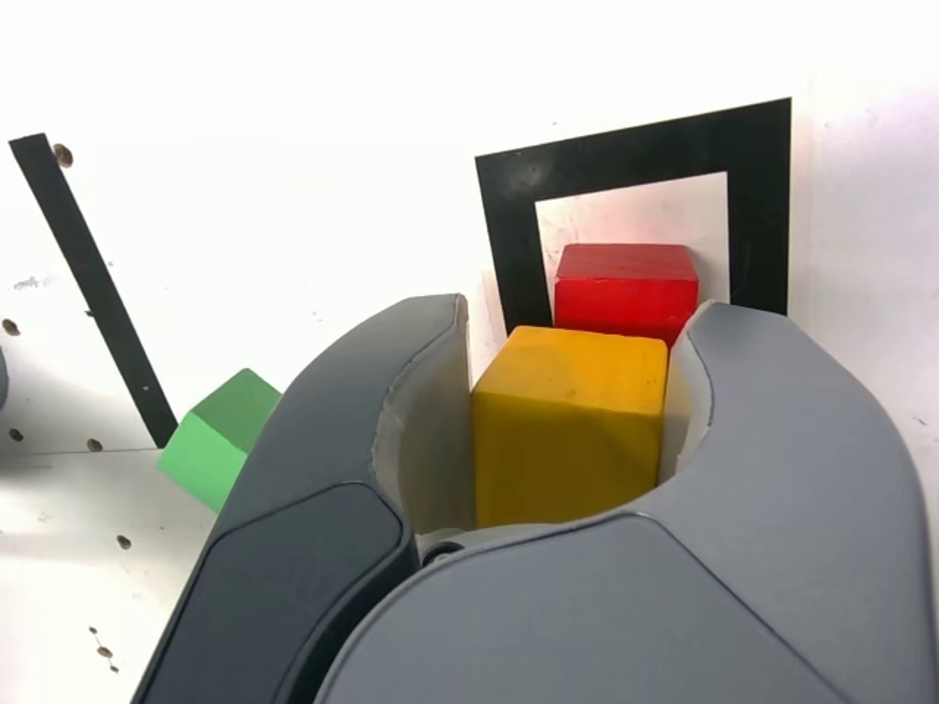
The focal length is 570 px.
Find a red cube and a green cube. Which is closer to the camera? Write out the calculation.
Red cube: at (628, 288), depth ≈ 16.1 cm
Green cube: at (220, 437), depth ≈ 22.1 cm
Comparison: 16.1 < 22.1
Closer: red cube
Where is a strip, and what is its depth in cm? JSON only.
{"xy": [88, 279], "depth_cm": 25.3}
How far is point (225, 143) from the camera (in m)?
0.213
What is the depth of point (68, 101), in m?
0.220
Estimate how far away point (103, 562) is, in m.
0.342
